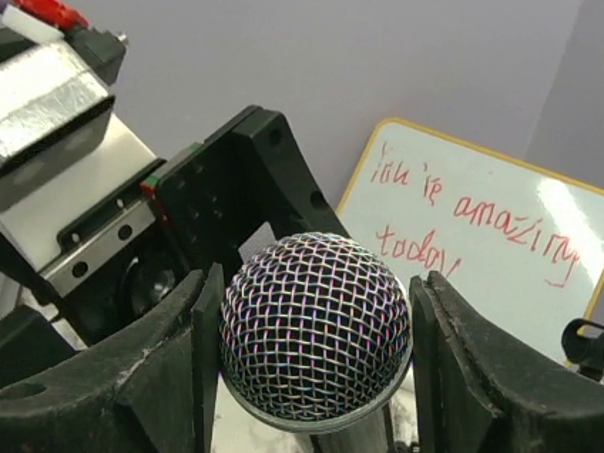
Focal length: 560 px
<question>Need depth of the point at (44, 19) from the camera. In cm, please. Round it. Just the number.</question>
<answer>17</answer>
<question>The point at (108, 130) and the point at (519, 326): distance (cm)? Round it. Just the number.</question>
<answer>59</answer>
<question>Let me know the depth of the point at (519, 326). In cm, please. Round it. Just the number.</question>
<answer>66</answer>
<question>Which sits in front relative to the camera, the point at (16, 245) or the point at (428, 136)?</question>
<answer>point at (16, 245)</answer>
